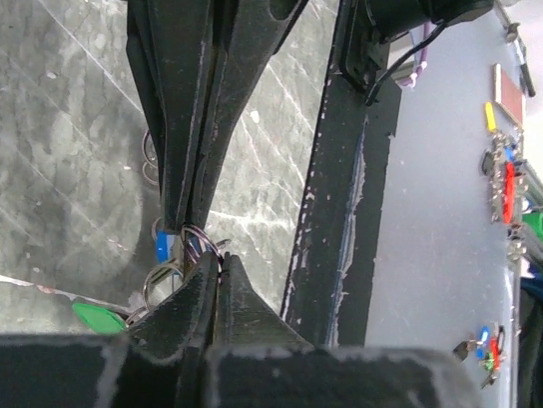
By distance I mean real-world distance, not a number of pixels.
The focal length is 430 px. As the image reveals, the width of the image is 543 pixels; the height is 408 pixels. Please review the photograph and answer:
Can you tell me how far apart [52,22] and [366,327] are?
0.371 meters

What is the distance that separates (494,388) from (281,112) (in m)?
0.553

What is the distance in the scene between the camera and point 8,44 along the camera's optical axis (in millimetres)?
226

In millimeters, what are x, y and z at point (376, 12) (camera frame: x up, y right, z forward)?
(201, 110, 462)

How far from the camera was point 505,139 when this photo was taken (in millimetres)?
780

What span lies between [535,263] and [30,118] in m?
0.908

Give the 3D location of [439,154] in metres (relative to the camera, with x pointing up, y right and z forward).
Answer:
(0.066, 0.224, 0.593)

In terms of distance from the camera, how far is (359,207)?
1.455 ft

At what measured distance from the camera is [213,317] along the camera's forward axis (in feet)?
0.307

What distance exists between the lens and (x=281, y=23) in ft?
0.383

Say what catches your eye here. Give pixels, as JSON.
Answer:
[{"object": "blue key", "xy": [163, 245]}, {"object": "keyring", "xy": [195, 239]}]

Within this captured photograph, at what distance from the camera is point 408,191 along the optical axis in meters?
0.520

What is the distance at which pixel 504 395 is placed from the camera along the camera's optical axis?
0.679 meters

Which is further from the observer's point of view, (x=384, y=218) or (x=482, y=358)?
(x=482, y=358)

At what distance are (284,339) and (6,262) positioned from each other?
0.648 ft

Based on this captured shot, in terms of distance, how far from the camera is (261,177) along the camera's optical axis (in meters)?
0.353

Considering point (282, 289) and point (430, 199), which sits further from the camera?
point (430, 199)

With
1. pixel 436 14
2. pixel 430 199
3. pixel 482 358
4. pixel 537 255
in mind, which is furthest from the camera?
pixel 537 255
